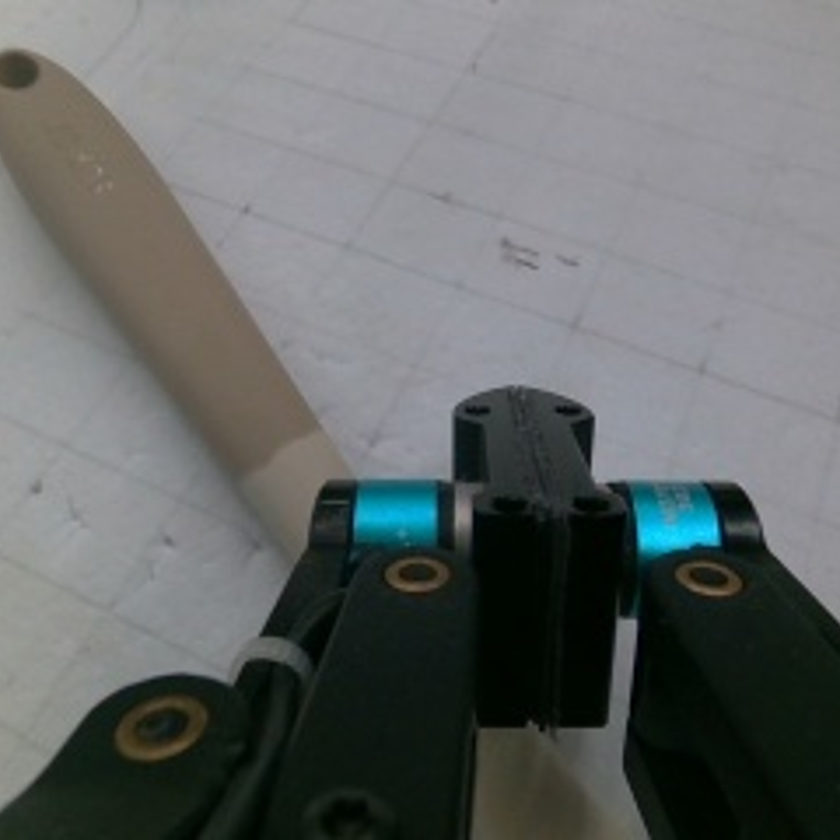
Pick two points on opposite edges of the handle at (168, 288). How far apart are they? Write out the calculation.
True span ≈ 2.0 cm
Edge pixels: (121, 323), (212, 258)
Span in pixels = √((212 - 121)² + (323 - 258)²) = 112 px
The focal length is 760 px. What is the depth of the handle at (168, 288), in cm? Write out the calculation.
Depth = focal length × true span / span in pixels = 760 × 2.0 / 112 = 13.6 cm
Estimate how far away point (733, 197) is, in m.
0.156
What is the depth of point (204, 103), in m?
0.172
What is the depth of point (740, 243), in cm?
15.0
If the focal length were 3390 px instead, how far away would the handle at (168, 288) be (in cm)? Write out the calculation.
Depth = focal length × true span / span in pixels = 3390 × 2.0 / 112 = 60.5 cm
